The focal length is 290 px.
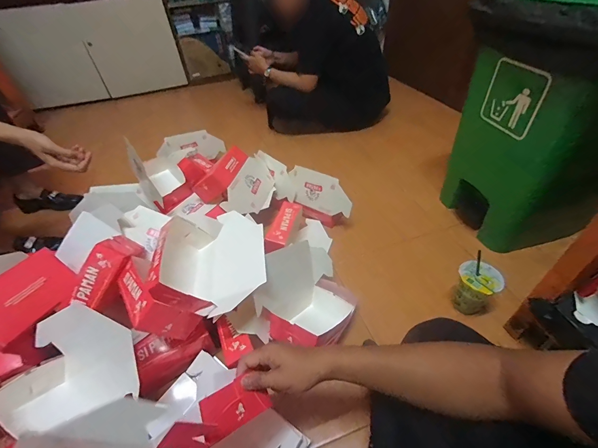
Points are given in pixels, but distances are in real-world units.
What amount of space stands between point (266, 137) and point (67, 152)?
34.71 inches

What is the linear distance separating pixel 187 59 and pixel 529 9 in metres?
2.106

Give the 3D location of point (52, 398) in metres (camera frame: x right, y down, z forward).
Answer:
(-0.462, 0.326, 0.549)

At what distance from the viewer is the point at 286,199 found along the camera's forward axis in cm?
100.5

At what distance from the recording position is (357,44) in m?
1.305

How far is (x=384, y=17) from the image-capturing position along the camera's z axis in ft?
6.541

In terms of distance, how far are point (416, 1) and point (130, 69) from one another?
184.7 cm

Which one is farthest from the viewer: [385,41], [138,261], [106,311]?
[385,41]

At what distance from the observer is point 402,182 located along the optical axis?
1.170 metres

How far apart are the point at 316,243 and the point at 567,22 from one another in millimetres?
712

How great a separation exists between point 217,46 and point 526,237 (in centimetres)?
220.2

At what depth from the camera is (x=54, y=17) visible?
1646 millimetres

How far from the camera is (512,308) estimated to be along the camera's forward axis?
757 mm

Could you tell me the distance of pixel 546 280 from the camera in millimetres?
565

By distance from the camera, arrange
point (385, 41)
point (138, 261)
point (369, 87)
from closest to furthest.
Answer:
1. point (138, 261)
2. point (369, 87)
3. point (385, 41)

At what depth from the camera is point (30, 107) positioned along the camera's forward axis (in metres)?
1.683

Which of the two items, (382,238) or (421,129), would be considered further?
(421,129)

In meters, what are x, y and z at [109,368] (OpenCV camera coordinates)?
(-0.429, 0.326, 0.661)

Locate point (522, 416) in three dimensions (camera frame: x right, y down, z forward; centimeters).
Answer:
(25.3, 21.8, 33.1)

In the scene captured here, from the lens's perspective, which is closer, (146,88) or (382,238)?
(382,238)

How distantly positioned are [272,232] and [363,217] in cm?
36.8

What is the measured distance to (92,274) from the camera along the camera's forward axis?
590 millimetres

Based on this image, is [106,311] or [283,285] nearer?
[106,311]
